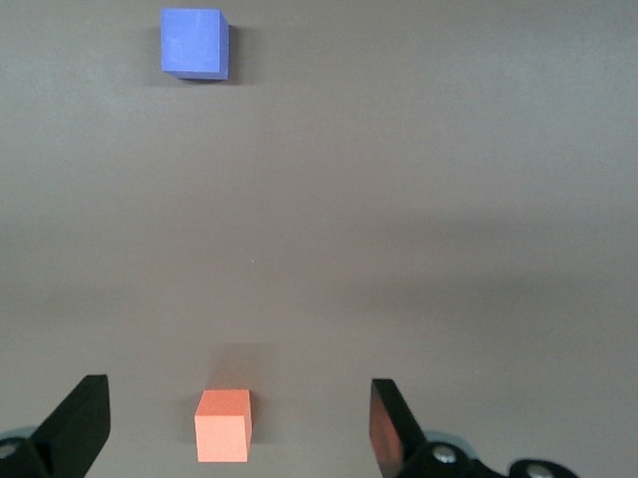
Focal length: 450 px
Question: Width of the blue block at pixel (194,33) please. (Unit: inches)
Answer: 2.7 inches

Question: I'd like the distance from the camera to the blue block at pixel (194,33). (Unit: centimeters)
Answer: 44.1 centimeters

